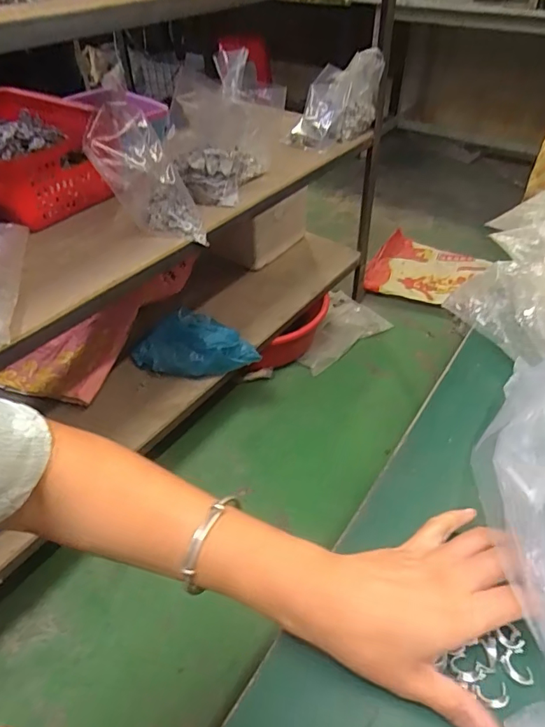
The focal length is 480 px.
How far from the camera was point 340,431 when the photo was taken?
1262 mm

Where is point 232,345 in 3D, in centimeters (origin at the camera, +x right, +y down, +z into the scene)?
(-9.2, -4.0, 109.4)

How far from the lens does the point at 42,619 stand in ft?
3.168

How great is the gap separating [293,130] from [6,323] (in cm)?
90.2

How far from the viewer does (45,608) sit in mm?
979

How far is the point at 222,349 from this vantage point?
108.7cm

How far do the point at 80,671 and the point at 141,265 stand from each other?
75.5cm

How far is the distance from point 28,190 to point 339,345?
36.93 inches

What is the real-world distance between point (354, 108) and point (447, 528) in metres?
1.142

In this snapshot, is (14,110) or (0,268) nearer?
(0,268)

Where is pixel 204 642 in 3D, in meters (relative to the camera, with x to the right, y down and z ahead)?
(-0.131, 0.534, 0.925)

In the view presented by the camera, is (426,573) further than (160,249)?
No

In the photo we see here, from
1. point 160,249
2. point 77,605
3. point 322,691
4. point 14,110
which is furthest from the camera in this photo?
point 14,110

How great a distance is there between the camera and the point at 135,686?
0.890 m

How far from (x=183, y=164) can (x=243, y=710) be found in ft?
3.007

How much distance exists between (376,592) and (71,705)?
875 mm

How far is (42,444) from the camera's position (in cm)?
30.0

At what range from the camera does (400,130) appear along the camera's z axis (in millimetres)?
2299

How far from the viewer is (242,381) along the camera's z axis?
1.368 m

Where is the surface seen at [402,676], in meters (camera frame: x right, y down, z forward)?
(0.068, 0.164, 0.253)

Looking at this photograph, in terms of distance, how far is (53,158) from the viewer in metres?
0.910

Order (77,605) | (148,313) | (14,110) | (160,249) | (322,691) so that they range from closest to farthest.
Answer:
(322,691) < (160,249) < (77,605) < (14,110) < (148,313)

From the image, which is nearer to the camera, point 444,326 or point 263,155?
point 263,155
